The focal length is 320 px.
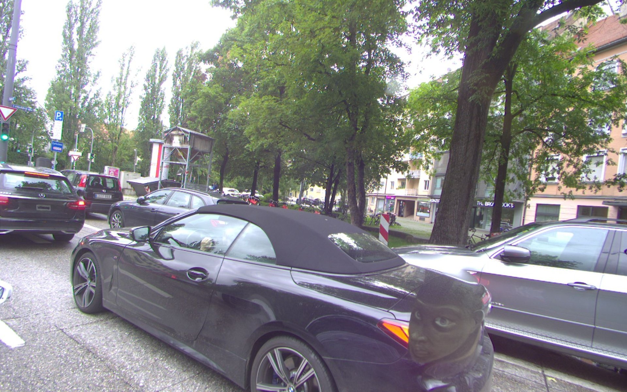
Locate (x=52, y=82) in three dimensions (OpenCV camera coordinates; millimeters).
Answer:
(-38965, -17457, 47779)

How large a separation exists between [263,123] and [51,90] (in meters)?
55.3

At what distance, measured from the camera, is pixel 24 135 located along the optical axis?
46820mm

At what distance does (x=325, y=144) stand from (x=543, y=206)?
26447 millimetres

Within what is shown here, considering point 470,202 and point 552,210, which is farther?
point 552,210

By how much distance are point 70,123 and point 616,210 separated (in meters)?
67.0

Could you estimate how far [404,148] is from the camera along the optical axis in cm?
1427

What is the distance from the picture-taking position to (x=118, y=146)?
6149 cm

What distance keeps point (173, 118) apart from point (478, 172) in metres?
67.3

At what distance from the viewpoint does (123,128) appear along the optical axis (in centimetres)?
5846

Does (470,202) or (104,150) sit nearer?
(470,202)

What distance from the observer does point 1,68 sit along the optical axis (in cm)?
4078

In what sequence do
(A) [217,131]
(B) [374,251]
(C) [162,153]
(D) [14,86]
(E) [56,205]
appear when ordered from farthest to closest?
(D) [14,86] → (C) [162,153] → (A) [217,131] → (E) [56,205] → (B) [374,251]

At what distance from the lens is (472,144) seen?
9.51 meters

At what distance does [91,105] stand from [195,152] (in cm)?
4609

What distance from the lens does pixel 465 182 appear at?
372 inches

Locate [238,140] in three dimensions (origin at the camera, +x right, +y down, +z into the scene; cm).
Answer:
(-443, -356, 1862)

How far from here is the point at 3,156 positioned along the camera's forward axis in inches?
1817

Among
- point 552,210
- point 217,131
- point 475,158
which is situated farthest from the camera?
point 552,210

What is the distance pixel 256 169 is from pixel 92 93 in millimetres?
38053

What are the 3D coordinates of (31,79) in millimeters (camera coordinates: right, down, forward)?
(-39674, -16884, 45070)

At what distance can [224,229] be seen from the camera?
2.96 metres

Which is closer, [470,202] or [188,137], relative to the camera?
[470,202]
